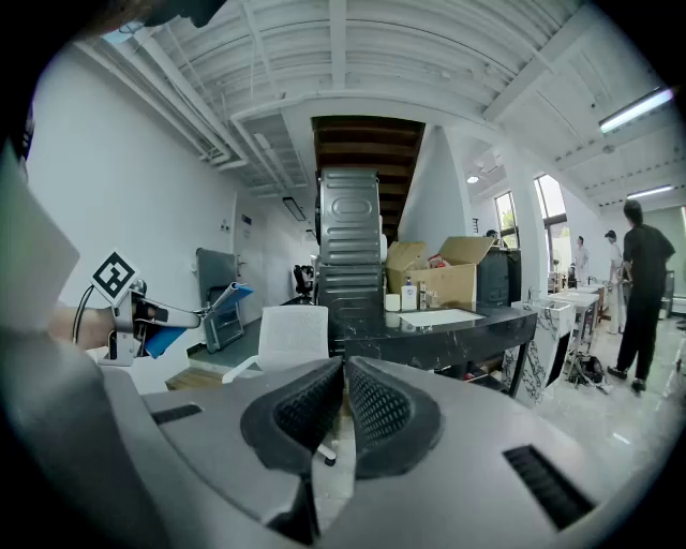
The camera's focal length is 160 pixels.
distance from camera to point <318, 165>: 187.1 cm
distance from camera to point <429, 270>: 101.8 cm
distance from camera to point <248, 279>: 262.9 cm
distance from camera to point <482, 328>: 53.3 cm
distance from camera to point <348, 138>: 166.9 cm
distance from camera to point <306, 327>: 101.2 cm
